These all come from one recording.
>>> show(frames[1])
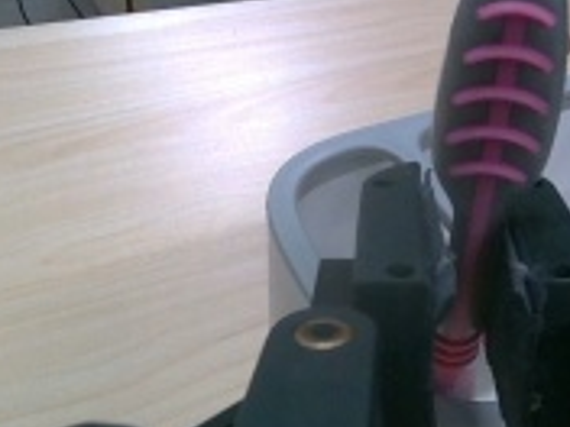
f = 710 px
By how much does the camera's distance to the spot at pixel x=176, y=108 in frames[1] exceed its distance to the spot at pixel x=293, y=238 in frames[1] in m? 0.215 meters farther.
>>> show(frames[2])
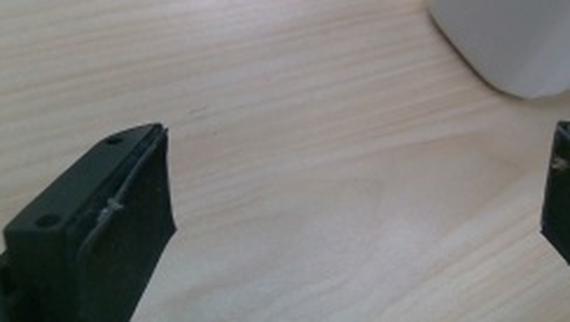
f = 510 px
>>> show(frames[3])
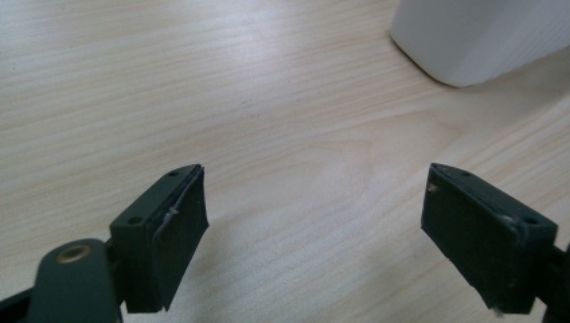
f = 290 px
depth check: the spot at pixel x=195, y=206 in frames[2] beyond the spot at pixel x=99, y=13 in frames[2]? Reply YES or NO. NO.
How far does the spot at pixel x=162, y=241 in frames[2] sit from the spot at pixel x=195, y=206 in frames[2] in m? About 0.065 meters, straight-line.
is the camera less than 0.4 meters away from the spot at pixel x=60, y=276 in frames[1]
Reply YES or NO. YES.
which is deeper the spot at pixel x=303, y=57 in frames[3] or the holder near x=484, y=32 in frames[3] The spot at pixel x=303, y=57 in frames[3] is deeper.
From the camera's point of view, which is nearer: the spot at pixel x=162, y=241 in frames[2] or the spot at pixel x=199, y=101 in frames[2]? Should be the spot at pixel x=162, y=241 in frames[2].
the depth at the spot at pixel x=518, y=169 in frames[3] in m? I'd estimate 0.147 meters.
